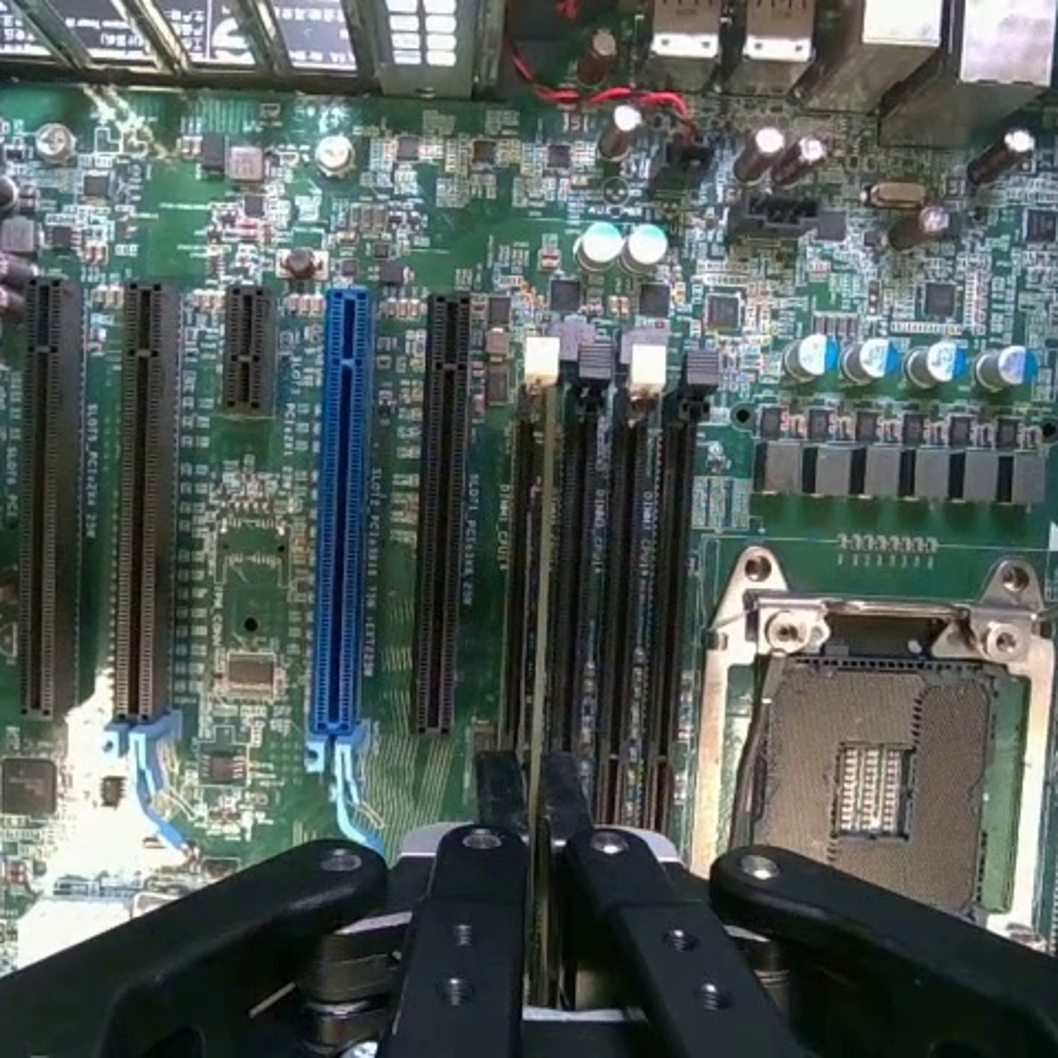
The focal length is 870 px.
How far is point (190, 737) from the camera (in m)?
0.18
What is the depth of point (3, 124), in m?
0.18
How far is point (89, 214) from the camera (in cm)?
17.9
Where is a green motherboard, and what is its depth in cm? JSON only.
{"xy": [413, 221], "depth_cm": 18.0}
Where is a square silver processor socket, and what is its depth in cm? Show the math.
Position in the image: (873, 772)
Endpoints: (700, 720), (1047, 748)
Apparent size = √((1047 - 700)² + (748 - 720)²) = 348 px
Physical size ≈ 7.7 cm
Distance = focal length · physical size / apparent size = 870 · 7.7 / 348 = 19.2 cm
